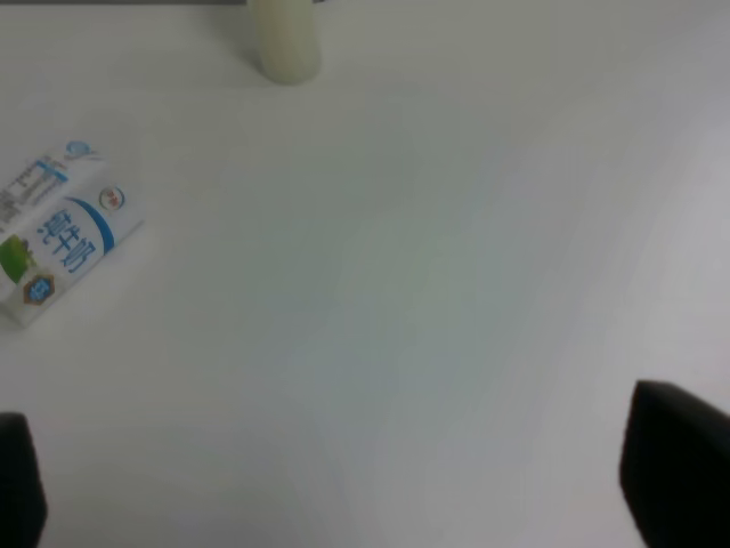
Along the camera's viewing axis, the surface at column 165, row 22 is 60.6 centimeters out.
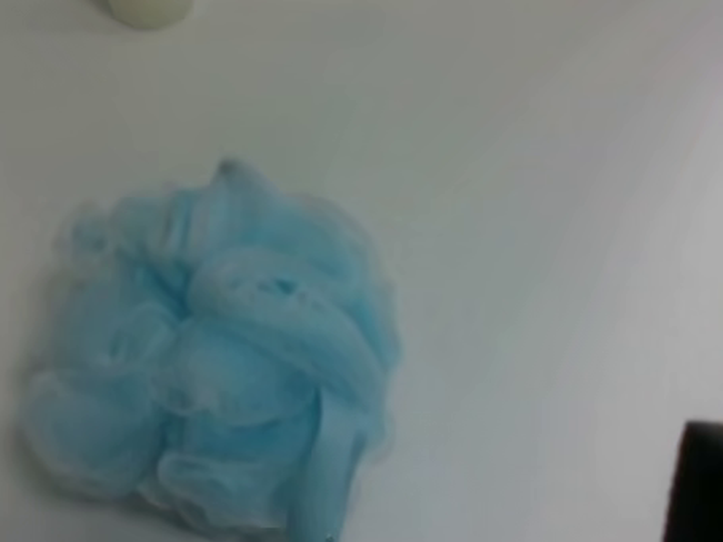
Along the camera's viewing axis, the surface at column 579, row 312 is 43.8 centimeters out.
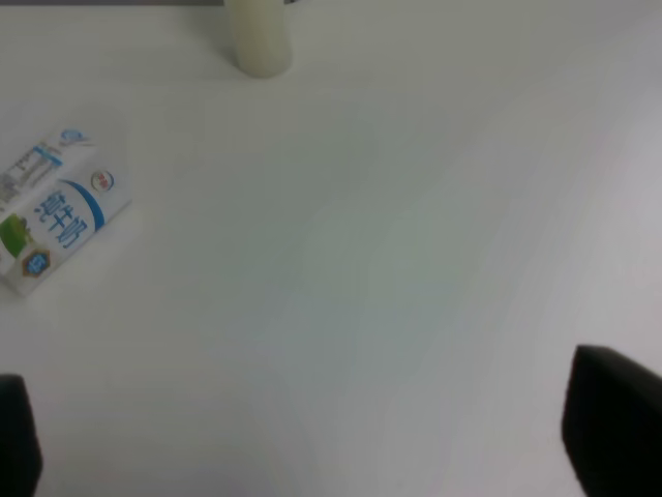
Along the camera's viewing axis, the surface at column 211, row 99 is 54.0 centimeters out.
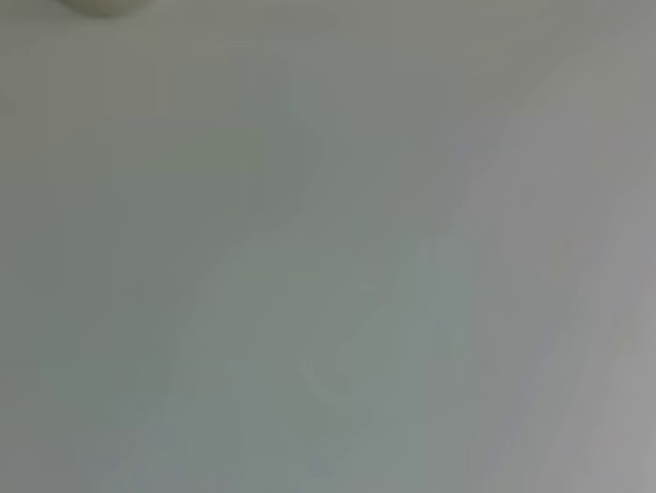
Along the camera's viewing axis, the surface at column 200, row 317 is 44.4 centimeters out.
